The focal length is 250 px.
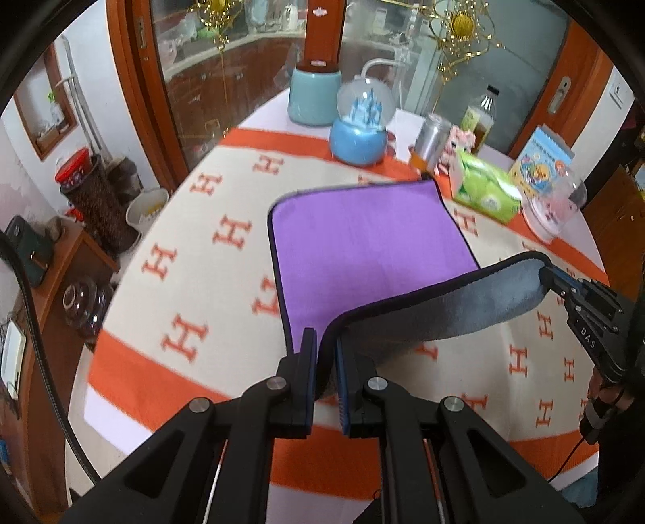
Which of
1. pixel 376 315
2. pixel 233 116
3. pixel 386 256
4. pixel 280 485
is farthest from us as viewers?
pixel 233 116

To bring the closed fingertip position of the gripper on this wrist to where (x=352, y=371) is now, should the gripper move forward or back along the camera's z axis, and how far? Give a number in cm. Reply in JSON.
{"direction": "back", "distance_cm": 4.7}

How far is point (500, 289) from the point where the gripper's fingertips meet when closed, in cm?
15.3

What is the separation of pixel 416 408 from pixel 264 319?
0.217m

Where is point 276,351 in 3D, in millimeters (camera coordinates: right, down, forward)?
(-47, 82, 249)

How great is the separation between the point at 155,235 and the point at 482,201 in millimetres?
537

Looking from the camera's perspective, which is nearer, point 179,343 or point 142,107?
point 179,343

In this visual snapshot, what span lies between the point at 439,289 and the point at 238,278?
221 mm

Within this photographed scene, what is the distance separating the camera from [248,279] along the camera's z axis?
0.933ft

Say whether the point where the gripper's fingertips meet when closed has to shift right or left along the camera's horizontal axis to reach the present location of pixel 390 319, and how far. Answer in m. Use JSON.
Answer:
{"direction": "right", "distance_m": 0.040}

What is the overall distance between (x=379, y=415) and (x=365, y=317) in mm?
62

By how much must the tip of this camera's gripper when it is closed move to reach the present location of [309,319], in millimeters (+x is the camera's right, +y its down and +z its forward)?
(-12, 15, 134)

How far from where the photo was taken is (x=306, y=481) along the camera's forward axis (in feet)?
0.602

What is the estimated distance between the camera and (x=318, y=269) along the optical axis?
0.294 metres

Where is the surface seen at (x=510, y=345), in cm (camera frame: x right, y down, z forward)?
(27.2, 10.4, 27.0)

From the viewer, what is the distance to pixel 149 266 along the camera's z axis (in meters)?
0.279

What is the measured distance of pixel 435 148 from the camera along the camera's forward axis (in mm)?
366

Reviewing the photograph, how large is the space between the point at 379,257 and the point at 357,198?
10.2 centimetres

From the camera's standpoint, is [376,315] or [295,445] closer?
[376,315]

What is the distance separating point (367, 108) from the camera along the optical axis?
32.7 centimetres

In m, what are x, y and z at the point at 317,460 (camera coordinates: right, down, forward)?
(-0.004, 0.188, 0.196)

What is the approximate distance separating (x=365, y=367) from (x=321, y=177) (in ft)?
1.142

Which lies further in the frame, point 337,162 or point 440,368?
point 337,162

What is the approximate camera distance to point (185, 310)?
258 mm

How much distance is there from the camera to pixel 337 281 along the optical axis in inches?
11.34

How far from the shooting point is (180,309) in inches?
10.16

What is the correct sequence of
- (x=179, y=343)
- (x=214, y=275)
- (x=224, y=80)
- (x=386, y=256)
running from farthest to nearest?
(x=224, y=80), (x=386, y=256), (x=214, y=275), (x=179, y=343)
